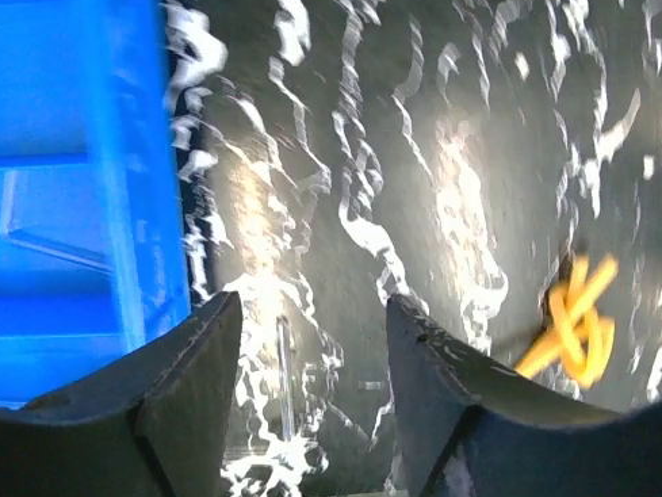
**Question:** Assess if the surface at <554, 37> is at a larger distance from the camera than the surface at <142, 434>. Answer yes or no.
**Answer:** Yes.

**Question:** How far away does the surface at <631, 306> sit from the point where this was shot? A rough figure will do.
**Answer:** 312mm.

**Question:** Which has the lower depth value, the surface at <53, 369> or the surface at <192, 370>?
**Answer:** The surface at <192, 370>.

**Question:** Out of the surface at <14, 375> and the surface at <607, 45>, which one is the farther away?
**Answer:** The surface at <14, 375>.

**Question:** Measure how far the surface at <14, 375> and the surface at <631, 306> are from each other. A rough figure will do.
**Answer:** 377mm.

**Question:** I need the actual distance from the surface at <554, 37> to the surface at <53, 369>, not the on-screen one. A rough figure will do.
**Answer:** 347mm.

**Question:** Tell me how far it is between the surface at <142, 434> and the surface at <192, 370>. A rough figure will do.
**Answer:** 25mm.

